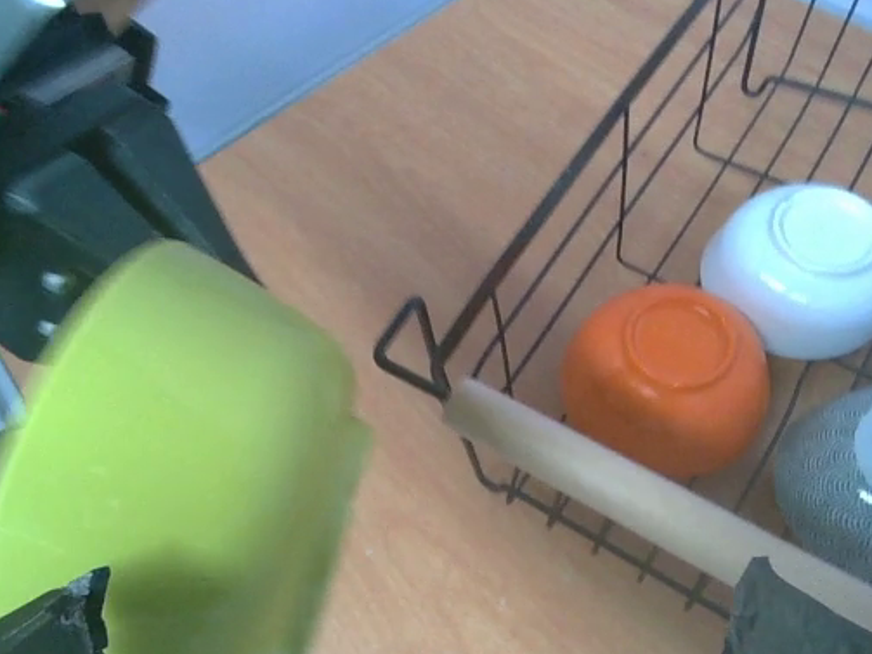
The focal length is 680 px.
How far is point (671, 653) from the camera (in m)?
0.355
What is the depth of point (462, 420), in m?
0.225
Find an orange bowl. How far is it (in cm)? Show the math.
Pixel: (666, 368)
Endpoints: (580, 331), (761, 422)
Size in the image = sqrt((761 - 580)**2 + (422 - 331)**2) = 203 px
Physical size ~ 10.6 cm
Depth = focal length * physical size / size in the image = 680 * 10.6 / 203 = 35.5 cm
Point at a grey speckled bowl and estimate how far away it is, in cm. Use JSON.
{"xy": [871, 472], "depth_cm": 31.9}
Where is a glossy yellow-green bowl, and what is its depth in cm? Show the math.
Pixel: (184, 455)
Endpoints: (9, 433), (322, 601)
Size in the image = sqrt((322 - 9)**2 + (601 - 433)**2) = 355 px
Physical size ~ 6.1 cm
Depth = focal length * physical size / size in the image = 680 * 6.1 / 355 = 11.7 cm
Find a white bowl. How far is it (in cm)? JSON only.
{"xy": [808, 257], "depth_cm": 37.5}
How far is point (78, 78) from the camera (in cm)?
17.2
